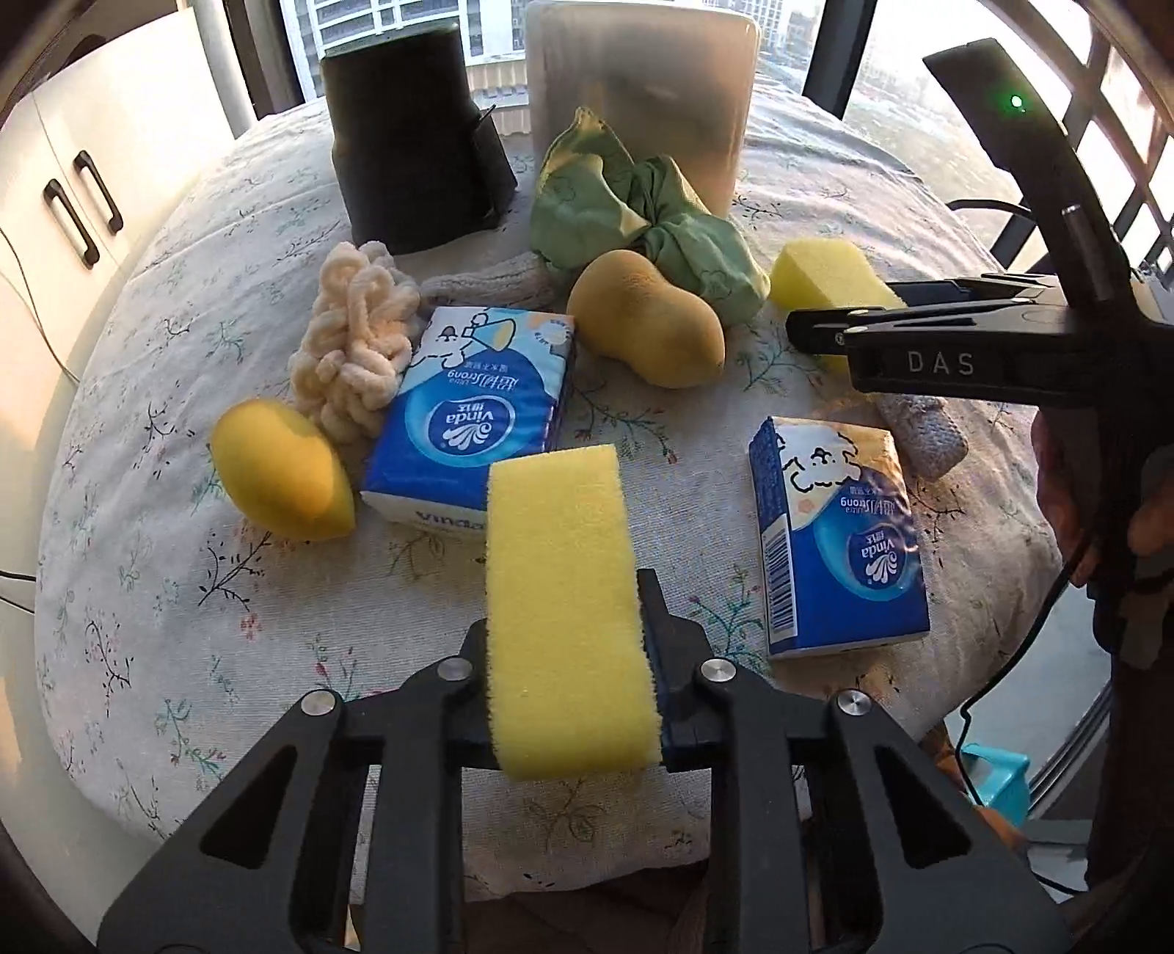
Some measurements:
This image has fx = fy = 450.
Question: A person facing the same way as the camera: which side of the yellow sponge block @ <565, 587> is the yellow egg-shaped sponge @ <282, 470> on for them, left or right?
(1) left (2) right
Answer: 1

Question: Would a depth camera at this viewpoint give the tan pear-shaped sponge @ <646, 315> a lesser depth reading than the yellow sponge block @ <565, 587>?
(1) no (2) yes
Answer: 1

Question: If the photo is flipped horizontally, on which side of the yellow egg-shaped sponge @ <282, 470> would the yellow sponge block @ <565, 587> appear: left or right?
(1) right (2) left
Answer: 2

